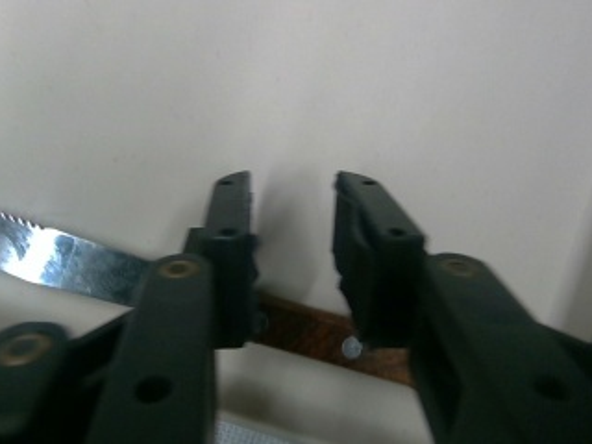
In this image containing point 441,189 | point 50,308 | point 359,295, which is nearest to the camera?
point 359,295

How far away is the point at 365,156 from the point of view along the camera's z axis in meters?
0.124

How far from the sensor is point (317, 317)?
0.120 meters

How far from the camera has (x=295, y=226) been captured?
12.0 cm

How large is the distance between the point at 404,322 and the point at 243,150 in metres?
0.067

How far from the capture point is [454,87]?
0.422ft

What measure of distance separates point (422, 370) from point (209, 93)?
0.296ft

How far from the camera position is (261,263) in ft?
0.390

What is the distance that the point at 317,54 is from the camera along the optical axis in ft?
0.397

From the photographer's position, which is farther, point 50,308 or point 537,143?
point 537,143

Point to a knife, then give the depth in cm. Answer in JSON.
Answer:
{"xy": [13, 250], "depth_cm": 10.6}

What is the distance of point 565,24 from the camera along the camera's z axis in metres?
0.135

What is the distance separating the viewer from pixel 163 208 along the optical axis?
113mm

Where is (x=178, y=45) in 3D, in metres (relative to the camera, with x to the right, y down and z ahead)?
(-0.034, -0.051, 0.114)

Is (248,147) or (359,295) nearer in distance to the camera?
(359,295)

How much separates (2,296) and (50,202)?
0.096ft

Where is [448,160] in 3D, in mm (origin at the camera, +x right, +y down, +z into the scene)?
(47, -19, 129)

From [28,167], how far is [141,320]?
7.5cm
